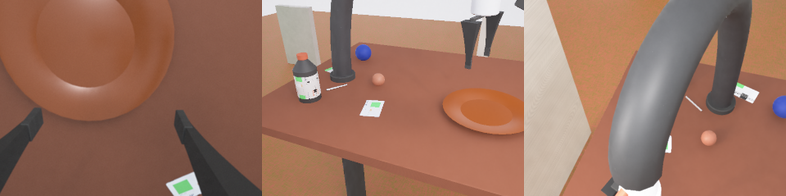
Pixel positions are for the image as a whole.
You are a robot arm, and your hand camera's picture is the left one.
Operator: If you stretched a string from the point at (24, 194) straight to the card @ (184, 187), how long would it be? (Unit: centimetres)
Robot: 30.8 cm
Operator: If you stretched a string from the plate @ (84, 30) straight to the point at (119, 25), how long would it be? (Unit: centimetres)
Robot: 4.7 cm
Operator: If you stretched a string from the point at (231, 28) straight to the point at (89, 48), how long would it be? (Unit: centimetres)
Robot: 19.3 cm
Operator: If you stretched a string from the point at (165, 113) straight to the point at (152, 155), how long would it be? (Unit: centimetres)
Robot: 8.4 cm
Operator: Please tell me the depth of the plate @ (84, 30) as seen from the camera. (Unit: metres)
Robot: 0.270 m
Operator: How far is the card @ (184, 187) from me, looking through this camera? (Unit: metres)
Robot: 0.397 m
